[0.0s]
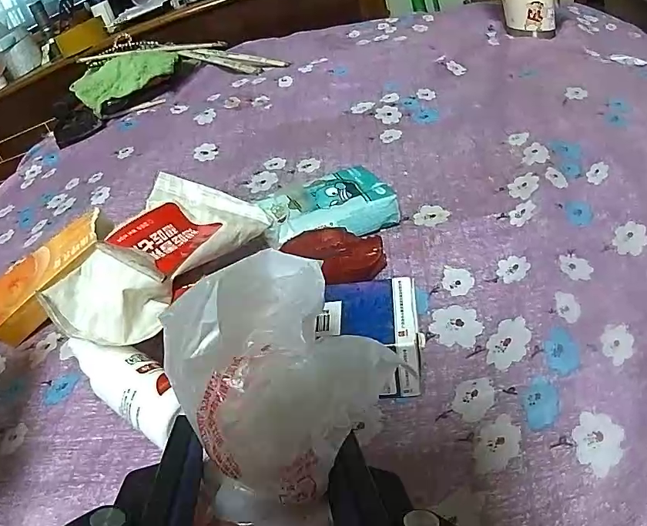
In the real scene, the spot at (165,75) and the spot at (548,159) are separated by 50.1 centimetres, point to point.
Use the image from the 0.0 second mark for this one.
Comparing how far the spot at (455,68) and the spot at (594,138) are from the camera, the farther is the spot at (455,68).
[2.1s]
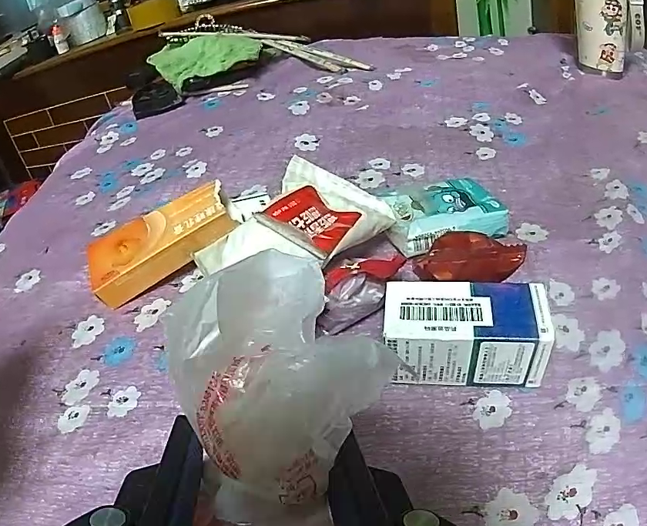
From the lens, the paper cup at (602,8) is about 46.8 centimetres away.
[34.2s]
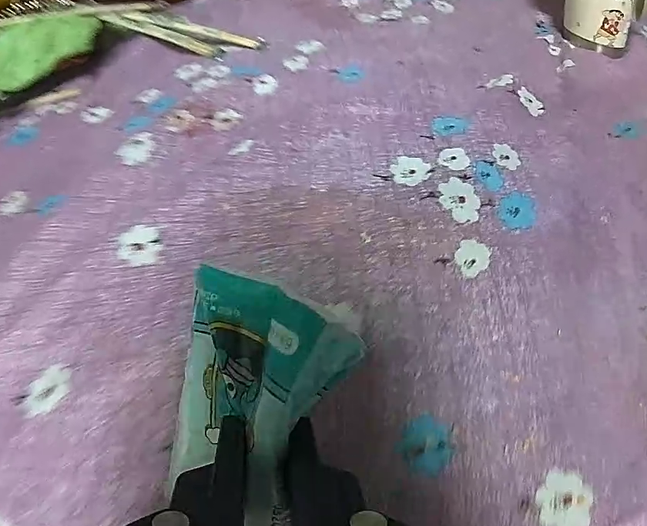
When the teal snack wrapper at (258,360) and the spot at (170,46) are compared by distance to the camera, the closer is the teal snack wrapper at (258,360).
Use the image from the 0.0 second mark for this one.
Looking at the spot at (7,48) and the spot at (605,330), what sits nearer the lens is the spot at (605,330).
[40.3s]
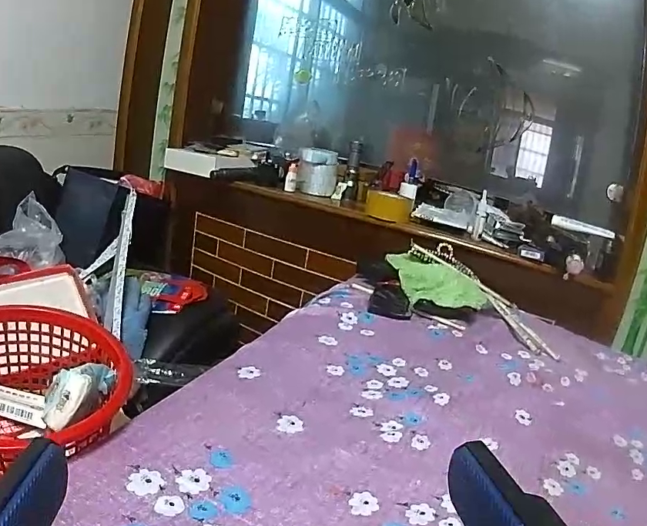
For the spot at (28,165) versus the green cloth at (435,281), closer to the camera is the green cloth at (435,281).
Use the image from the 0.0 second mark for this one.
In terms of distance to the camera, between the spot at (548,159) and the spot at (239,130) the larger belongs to the spot at (239,130).
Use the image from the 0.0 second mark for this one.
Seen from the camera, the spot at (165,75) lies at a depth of 58.3 centimetres.
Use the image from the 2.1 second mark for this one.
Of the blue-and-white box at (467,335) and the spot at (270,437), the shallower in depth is the spot at (270,437).
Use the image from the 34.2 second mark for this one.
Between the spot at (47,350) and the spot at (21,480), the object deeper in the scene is the spot at (47,350).
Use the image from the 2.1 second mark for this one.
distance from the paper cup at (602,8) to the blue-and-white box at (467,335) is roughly 55.4 centimetres
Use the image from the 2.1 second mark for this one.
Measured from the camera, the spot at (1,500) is 17.8 centimetres away.
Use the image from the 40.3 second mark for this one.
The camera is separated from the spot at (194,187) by 129.9 centimetres.
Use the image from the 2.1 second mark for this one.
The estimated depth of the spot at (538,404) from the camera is 19.3 centimetres.
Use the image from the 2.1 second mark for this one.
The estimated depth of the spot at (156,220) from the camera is 29.6 centimetres.
